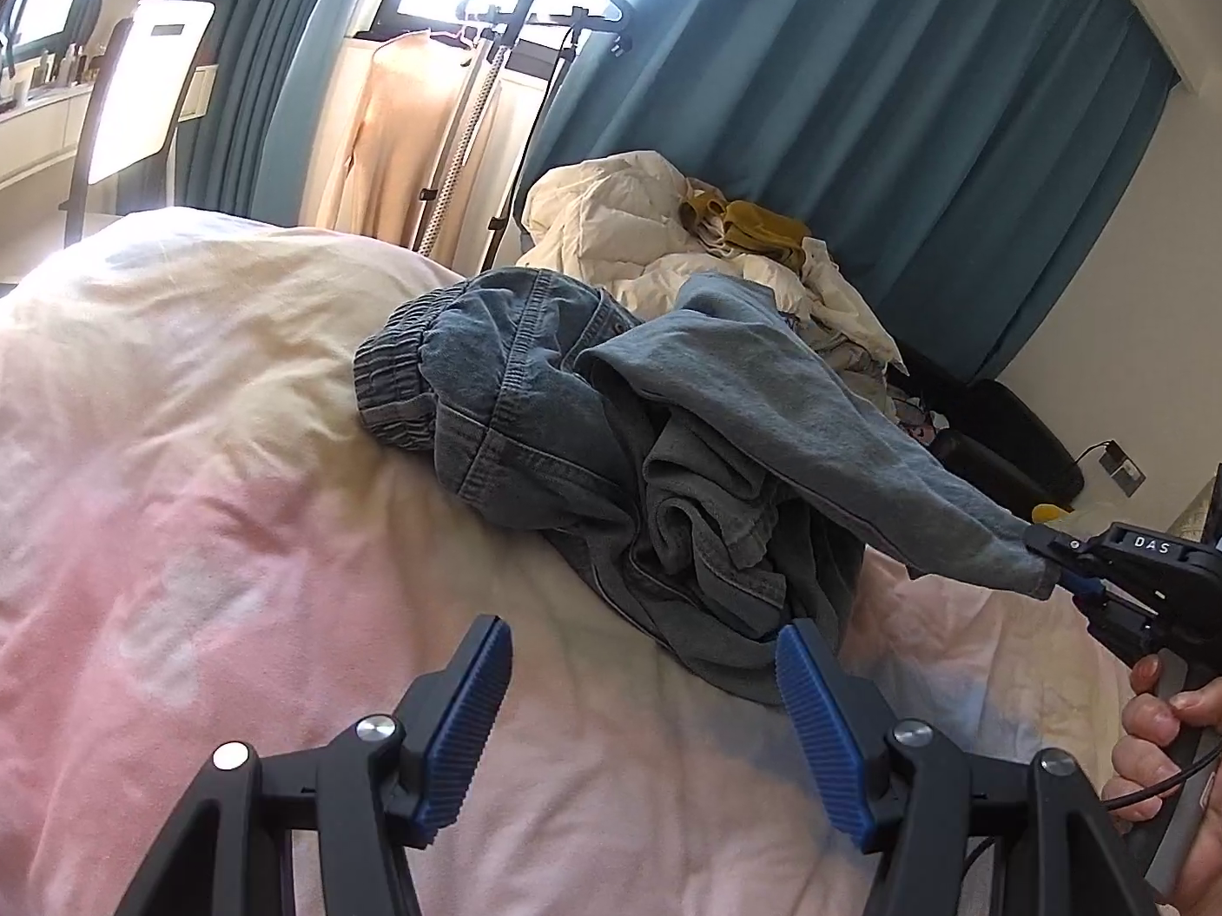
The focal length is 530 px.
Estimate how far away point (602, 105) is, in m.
1.052
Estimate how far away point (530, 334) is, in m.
0.299
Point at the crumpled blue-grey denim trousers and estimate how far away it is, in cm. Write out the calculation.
Location: (604, 454)
Edges: (607, 602), (802, 339)
Apparent span = sqrt((802 - 607)^2 + (602 - 339)^2) = 327 px
Physical span ≈ 18.5 cm
Distance = focal length * physical span / apparent span = 530 * 18.5 / 327 = 30.0 cm
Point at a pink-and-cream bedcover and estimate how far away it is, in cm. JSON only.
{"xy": [207, 506], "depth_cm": 18.5}
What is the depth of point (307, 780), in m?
0.065
